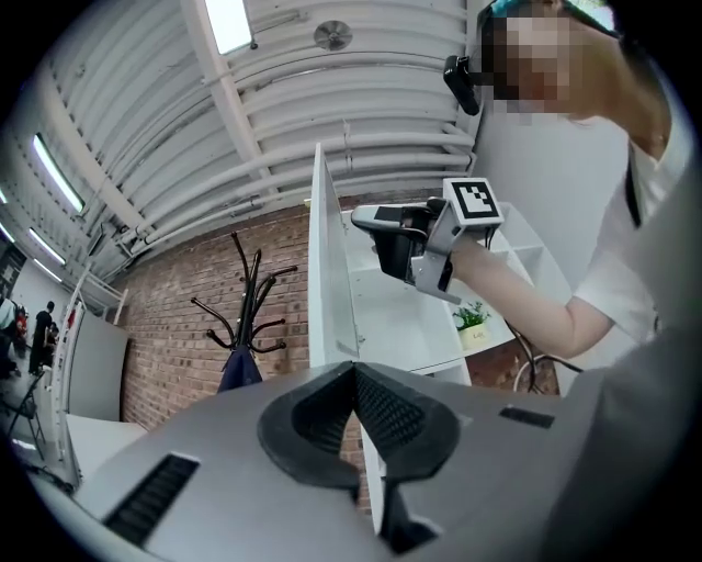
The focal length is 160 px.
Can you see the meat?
no

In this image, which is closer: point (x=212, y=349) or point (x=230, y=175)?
point (x=212, y=349)

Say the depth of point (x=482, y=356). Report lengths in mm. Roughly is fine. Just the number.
616

